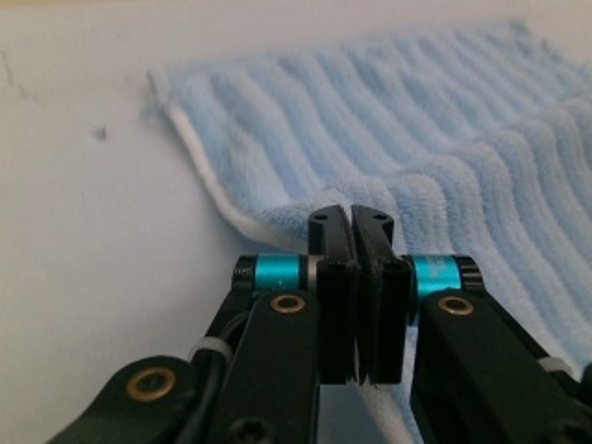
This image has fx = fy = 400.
measured depth of point (12, 332) - 10.7 cm
measured depth of point (550, 28) - 29.8 cm
measured depth of point (193, 34) - 20.1 cm
measured depth of point (518, 204) - 17.3 cm
measured depth of point (95, 309) - 11.4 cm
measured depth of point (448, 326) - 6.6 cm
depth reading for point (200, 280) - 12.5 cm
Euclidean distance point (12, 332) to point (200, 280) - 5.0 cm
